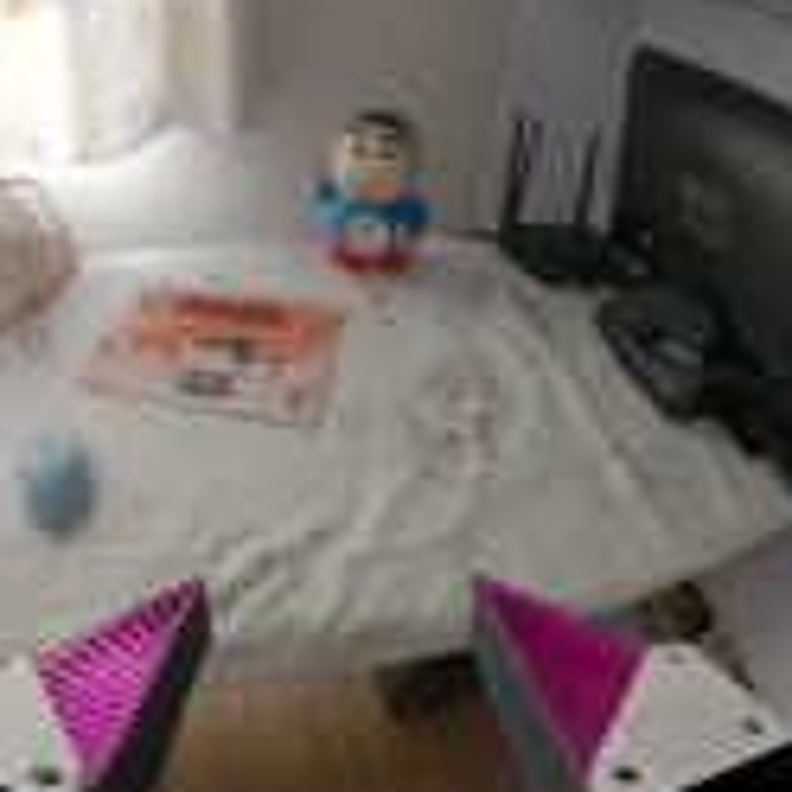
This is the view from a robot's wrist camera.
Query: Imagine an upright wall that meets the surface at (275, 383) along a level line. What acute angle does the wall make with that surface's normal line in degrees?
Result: About 0°
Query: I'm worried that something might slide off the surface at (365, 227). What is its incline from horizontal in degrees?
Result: About 89°
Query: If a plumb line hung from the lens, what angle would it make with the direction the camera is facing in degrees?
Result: About 48°
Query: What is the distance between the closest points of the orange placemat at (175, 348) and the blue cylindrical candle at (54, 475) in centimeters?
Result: About 10 centimetres
